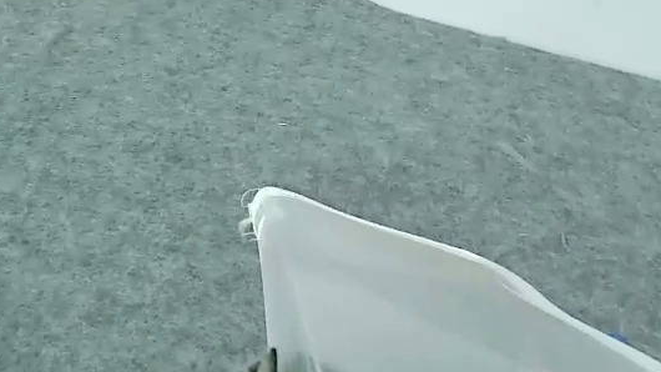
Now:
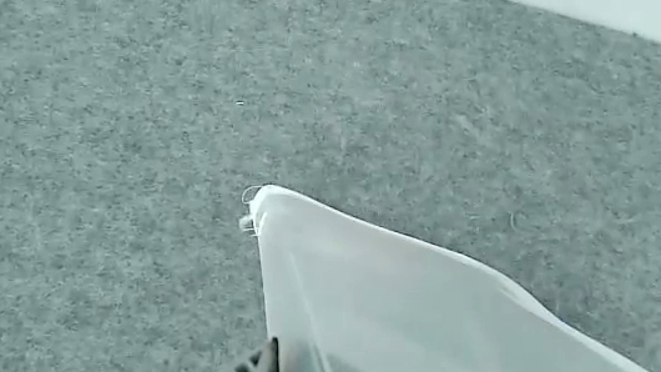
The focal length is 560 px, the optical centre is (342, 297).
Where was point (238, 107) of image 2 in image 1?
[281, 128]
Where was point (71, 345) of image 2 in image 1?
[92, 342]
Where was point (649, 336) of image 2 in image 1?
out of view
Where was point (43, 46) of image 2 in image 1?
[92, 70]
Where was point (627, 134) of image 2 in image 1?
out of view
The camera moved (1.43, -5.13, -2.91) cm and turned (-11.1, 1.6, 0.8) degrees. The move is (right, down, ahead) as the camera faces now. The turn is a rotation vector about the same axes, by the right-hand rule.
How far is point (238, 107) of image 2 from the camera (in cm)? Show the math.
Match in image 1: (281, 128)
Lens distortion: small
Without the rotation = (281, 128) rotated by (11.1, -1.6, -0.8) degrees = (256, 1)
Parallax in y = 1 − 107 = -106 px
Pixels from centre = 1 − 297 = -296 px
Depth = (focal length × move down − pixels from centre × move ahead) / parallax = (560 × (-5.13) − (-296) × (-2.91)) / (-106) = (-2872.8 − 861.36) / (-106) = -3734.16 / (-106) = 35.2 cm
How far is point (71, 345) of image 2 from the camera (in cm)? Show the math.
Match in image 1: (92, 342)
Lens distortion: small
Without the rotation = (92, 342) rotated by (11.1, -1.6, -0.8) degrees = (72, 237)
Parallax in y = 237 − 345 = -108 px
Pixels from centre = 237 − 297 = -60 px
Depth = (focal length × move down − pixels from centre × move ahead) / parallax = (560 × (-5.13) − (-60) × (-2.91)) / (-108) = (-2872.8 − 174.6) / (-108) = -3047.4 / (-108) = 28.2 cm
